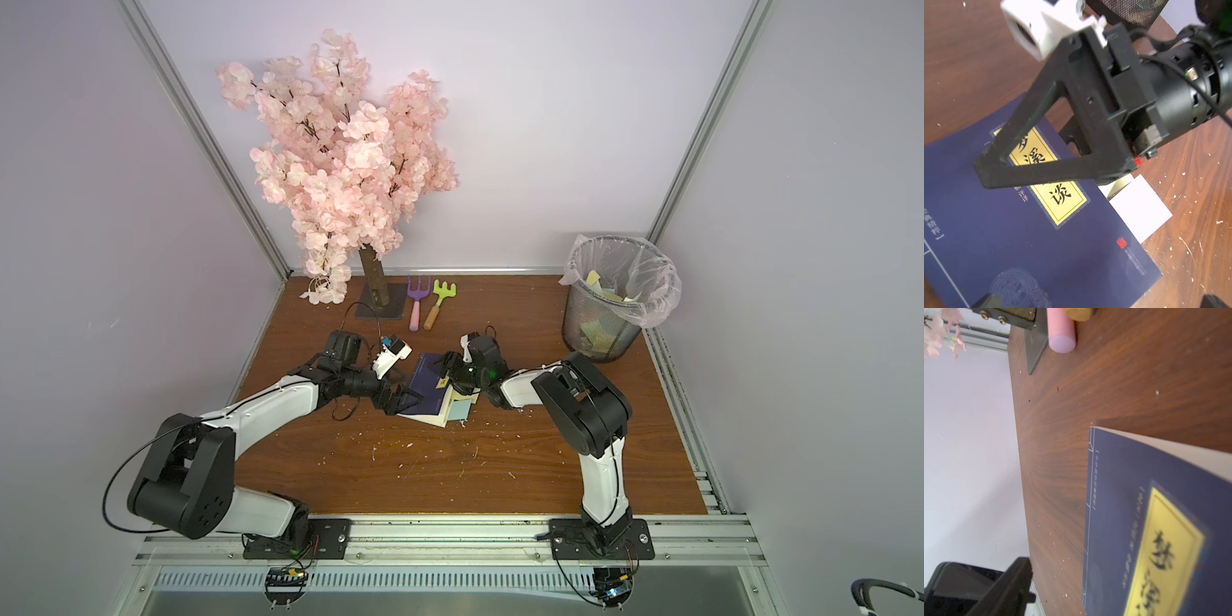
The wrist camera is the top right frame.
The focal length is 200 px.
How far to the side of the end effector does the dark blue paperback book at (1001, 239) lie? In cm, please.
Left 7.9 centimetres.
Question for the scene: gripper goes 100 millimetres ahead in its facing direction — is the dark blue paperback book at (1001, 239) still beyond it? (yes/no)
No.
